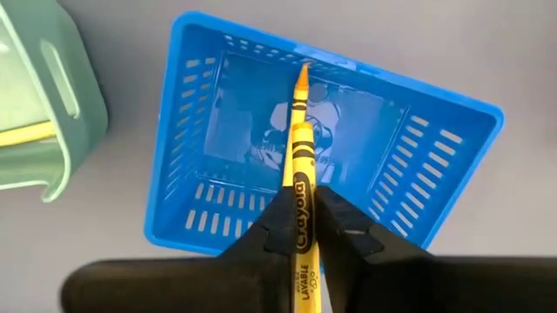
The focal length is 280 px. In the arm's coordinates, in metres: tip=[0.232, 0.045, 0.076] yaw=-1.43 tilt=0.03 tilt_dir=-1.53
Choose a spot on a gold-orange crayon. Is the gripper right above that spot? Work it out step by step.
Gold-orange crayon: at (298, 177)
Going straight down, the gripper lands at: (292, 140)
Error right in the image ≈ -0.004 m
Error up in the image ≈ 0.012 m (as if seen from straight overhead; perspective puts the point's pixel below the landing spot)
Image right, in the arm's axes = (cos(yaw), sin(yaw)) = (cos(-1.43), sin(-1.43)) = (0.140, -0.990)
Image up, in the arm's axes = (-sin(yaw), cos(yaw)) = (0.990, 0.140)
Move = error right × image right + error up × image up = -0.004 × (0.140, -0.990) + 0.012 × (0.990, 0.140) = (0.011, 0.006) m
Goal = tip + move = (0.232, 0.045) + (0.011, 0.006) = (0.243, 0.051) m
Length of the move = √(0.011² + 0.006²) = 0.013 m
Lined up (within 0.02 m)? 0.013 < 0.02, so yes
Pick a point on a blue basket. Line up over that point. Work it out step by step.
Blue basket: at (435, 148)
Going straight down, the gripper lands at: (292, 140)
Error right in the image ≈ 0.078 m
Error up in the image ≈ 0.004 m
Image right, in the arm's axes = (cos(yaw), sin(yaw)) = (cos(-1.43), sin(-1.43)) = (0.140, -0.990)
Image up, in the arm's axes = (-sin(yaw), cos(yaw)) = (0.990, 0.140)
Move = error right × image right + error up × image up = 0.078 × (0.140, -0.990) + 0.004 × (0.990, 0.140) = (0.015, -0.077) m
Goal = tip + move = (0.232, 0.045) + (0.015, -0.077) = (0.247, -0.032) m
Length of the move = √(0.015² + (-0.077)²) = 0.078 m
Lined up already (within 0.02 m)? 0.078 ≥ 0.02, so no
